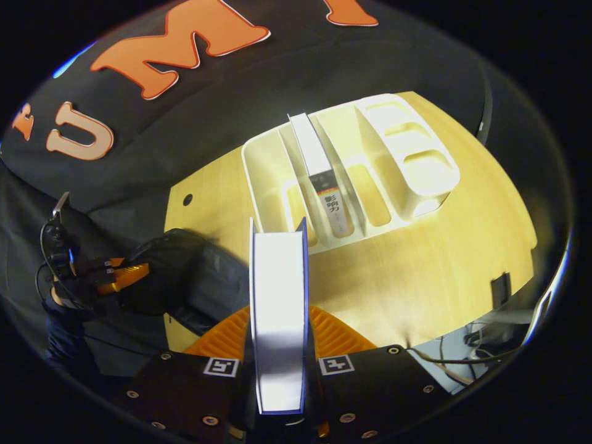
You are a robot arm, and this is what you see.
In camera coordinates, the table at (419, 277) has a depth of 320 mm.
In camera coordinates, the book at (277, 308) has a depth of 110 mm.
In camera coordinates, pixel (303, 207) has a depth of 483 mm.
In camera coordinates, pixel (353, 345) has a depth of 82 mm.
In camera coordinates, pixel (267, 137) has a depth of 363 mm.
